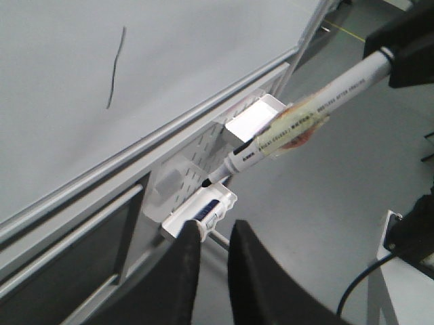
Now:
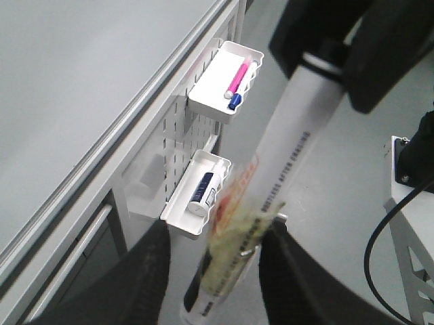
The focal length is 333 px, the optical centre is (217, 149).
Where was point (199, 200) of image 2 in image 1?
[200, 220]
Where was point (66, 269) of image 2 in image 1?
[93, 223]
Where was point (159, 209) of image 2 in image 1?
[163, 216]
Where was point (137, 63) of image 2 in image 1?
[208, 81]
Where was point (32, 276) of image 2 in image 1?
[78, 212]
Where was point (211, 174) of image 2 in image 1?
[218, 201]
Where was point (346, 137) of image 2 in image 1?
[342, 219]
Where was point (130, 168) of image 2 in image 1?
[166, 163]
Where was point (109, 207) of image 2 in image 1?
[139, 188]
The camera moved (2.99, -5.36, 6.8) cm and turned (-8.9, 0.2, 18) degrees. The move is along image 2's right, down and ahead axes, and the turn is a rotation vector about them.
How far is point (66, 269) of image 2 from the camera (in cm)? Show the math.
Match in image 1: (93, 223)
Lens distortion: small
With the camera's turn undone = (93, 223) rotated by (8.9, -0.2, -18) degrees = (116, 205)
Disparity in y = 205 - 269 = -64 px
Pixels from centre = 205 - 149 = 56 px
Depth = (focal length * move down - pixels from centre * move ahead) / disparity = (333 * (-5.36) - 56 * 6.8) / (-64) = (-1784.88 - 380.8) / (-64) = -2165.68 / (-64) = 33.8 cm
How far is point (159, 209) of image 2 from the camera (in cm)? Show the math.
Match in image 1: (163, 216)
Lens distortion: small
With the camera's turn undone = (163, 216) rotated by (8.9, -0.2, -18) degrees = (178, 177)
Disparity in y = 177 - 209 = -32 px
Pixels from centre = 177 - 149 = 28 px
Depth = (focal length * move down - pixels from centre * move ahead) / disparity = (333 * (-5.36) - 28 * 6.8) / (-32) = (-1784.88 - 190.4) / (-32) = -1975.28 / (-32) = 61.7 cm
